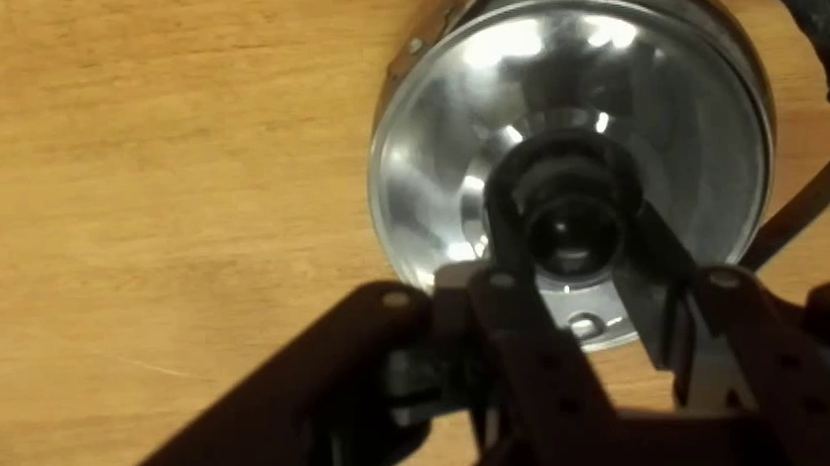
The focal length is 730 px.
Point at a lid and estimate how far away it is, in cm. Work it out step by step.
Pixel: (562, 63)
Edges: (372, 153), (765, 118)
Span in pixels = sqrt((765 - 372)^2 + (153 - 118)^2) = 395 px
True span ≈ 9.6 cm
Distance = focal length * true span / span in pixels = 730 * 9.6 / 395 = 17.7 cm
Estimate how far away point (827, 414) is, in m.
0.087
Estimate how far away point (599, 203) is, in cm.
15.6
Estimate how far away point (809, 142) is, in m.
0.257
